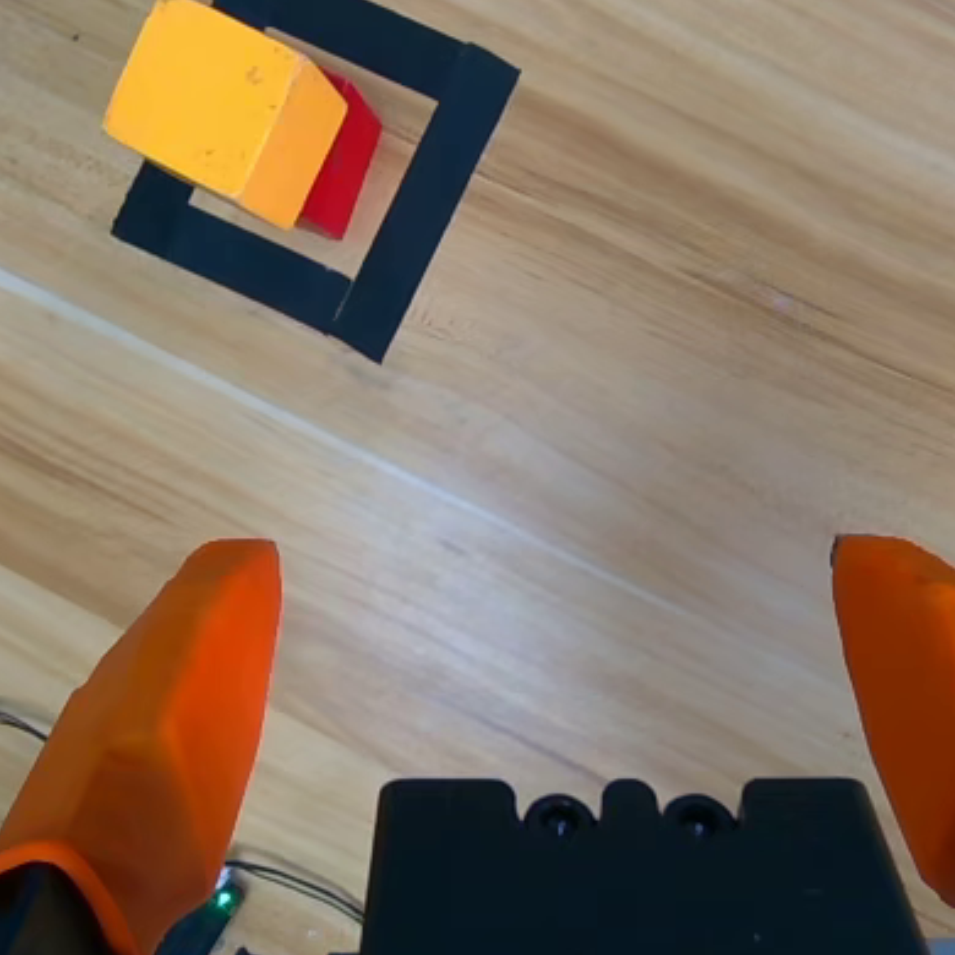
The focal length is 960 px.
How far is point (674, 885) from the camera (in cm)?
7.4
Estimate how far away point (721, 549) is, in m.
0.306
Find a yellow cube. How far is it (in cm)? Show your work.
Position in the image: (216, 104)
Opposite edges: (191, 180), (264, 36)
Apparent size = √((264 - 191)² + (180 - 36)²) = 161 px
True size ≈ 3.8 cm
Distance from the camera = focal length · true size / apparent size = 960 · 3.8 / 161 = 22.7 cm
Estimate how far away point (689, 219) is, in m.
0.299
